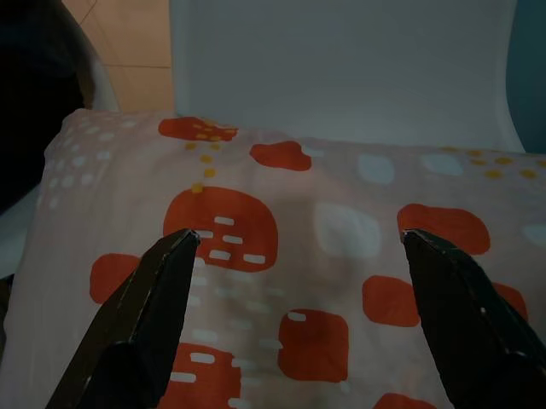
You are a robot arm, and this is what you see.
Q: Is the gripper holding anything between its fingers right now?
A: No, there is nothing held between the gripper's fingers.
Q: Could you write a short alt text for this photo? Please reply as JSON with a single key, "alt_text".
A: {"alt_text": "Two black gripper fingers above a pale cloth patterned with red-orange blobs, white marks and yellow dots, in a dimly lit room."}
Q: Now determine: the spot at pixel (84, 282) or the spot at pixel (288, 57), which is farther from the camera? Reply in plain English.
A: The spot at pixel (288, 57), I'd say.
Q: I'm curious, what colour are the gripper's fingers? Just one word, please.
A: Black
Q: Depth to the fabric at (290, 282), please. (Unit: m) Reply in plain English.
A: About 0.258 m.
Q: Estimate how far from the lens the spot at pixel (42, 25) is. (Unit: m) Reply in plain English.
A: About 0.428 m.
